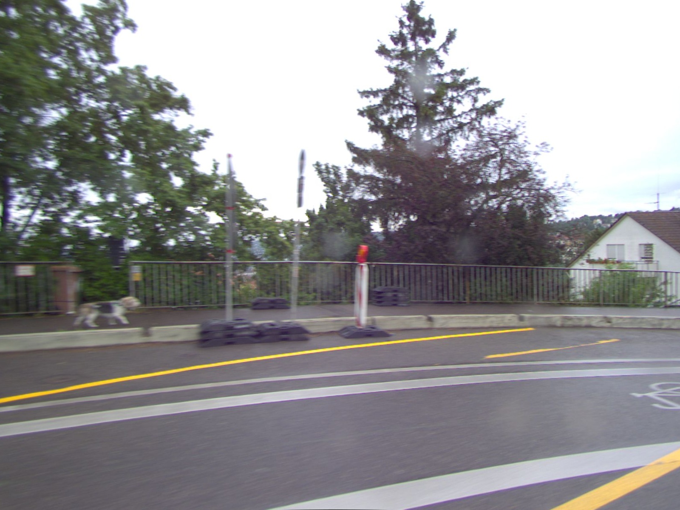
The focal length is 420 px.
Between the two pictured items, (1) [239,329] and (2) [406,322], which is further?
(2) [406,322]

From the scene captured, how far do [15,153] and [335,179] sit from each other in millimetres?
10485

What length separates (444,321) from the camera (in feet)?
25.7

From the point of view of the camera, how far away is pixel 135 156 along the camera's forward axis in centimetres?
1063

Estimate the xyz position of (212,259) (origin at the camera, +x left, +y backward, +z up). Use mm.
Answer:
(3185, -10413, -117)

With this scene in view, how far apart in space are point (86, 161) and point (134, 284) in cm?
318

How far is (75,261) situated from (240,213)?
3926 mm

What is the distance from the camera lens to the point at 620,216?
111ft

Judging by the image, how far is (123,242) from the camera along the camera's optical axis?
409 inches

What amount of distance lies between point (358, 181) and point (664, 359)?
914 centimetres

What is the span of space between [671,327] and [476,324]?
4.28 metres

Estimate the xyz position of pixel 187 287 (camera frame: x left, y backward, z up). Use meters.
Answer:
(3.71, -10.15, -0.78)

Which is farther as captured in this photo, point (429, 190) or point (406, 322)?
point (429, 190)

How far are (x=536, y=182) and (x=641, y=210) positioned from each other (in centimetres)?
3025

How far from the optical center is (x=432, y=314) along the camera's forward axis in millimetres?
7770

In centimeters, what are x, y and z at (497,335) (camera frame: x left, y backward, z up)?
(-276, -734, -135)

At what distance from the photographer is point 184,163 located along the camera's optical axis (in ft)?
32.2

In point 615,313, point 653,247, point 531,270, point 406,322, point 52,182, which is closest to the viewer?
point 406,322

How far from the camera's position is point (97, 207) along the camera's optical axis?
9089mm

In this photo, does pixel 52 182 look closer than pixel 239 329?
No

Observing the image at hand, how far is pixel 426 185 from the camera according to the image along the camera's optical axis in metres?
11.2

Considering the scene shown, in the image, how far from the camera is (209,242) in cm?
1032

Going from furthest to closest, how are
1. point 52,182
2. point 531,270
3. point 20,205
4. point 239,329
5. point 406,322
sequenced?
point 20,205
point 531,270
point 52,182
point 406,322
point 239,329
